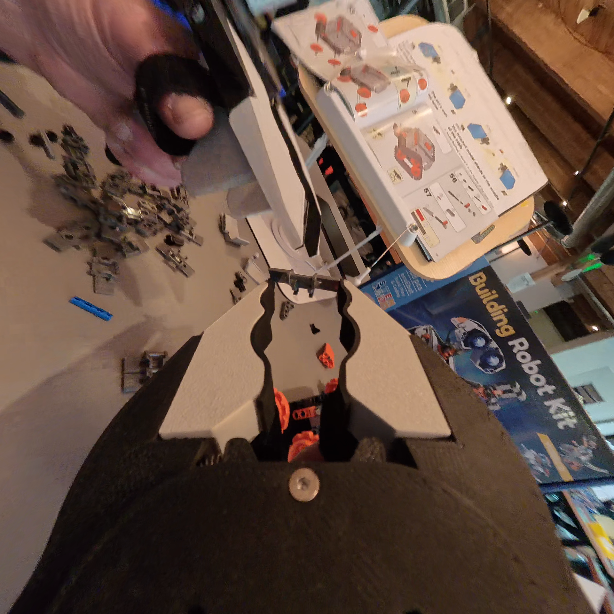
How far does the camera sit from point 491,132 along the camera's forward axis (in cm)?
36.3

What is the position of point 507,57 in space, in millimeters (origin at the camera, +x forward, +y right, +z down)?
(4368, 3392, -4232)

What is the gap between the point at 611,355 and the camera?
4714 mm

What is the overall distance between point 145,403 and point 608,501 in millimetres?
5377

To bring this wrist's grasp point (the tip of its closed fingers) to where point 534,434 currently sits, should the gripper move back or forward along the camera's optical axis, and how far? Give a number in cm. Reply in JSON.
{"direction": "forward", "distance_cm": 14.0}

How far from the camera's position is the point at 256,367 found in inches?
3.12

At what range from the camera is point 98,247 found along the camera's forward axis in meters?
0.197

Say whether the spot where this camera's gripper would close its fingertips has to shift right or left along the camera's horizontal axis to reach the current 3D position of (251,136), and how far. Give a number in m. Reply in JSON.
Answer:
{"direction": "left", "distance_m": 0.025}

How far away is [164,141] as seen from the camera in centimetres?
13.1

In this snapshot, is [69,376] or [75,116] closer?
[69,376]

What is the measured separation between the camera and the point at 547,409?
29.0 cm

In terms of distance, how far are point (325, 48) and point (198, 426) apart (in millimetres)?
447

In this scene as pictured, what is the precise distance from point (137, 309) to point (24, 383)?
0.076 metres

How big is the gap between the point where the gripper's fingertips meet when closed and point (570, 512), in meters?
4.600

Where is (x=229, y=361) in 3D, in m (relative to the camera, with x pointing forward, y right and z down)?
(0.082, -0.025, 0.017)

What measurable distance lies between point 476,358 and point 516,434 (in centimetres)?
9.3

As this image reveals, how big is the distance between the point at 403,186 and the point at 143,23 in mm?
275

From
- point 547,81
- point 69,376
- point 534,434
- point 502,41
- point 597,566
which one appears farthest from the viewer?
point 502,41

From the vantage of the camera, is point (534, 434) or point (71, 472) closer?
point (71, 472)

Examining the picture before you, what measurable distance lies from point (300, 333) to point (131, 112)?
0.263 metres

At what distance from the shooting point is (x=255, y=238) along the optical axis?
0.367m

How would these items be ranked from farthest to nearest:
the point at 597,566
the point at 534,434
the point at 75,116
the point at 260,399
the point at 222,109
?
the point at 597,566, the point at 534,434, the point at 75,116, the point at 222,109, the point at 260,399

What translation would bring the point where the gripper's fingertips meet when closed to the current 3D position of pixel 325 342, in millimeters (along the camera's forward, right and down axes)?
(228, 26, 68)

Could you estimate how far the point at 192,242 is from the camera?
10.85 inches

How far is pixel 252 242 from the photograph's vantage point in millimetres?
356

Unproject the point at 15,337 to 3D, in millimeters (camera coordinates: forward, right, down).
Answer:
(144, -162, 17)
